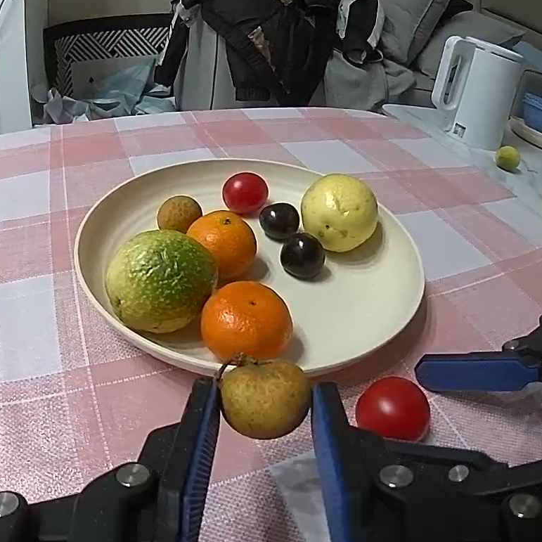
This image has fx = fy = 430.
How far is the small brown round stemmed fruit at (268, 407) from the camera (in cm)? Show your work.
Actual span ≈ 2.2 cm
Opposite edges: (262, 362), (273, 439)
Span in the image = √((273 - 262)² + (439 - 362)²) = 78 px
Depth = focal length · actual span / span in the image = 430 · 2.2 / 78 = 12.1 cm
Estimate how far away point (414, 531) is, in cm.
6.2
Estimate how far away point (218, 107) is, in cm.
104.6
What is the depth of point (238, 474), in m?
0.16
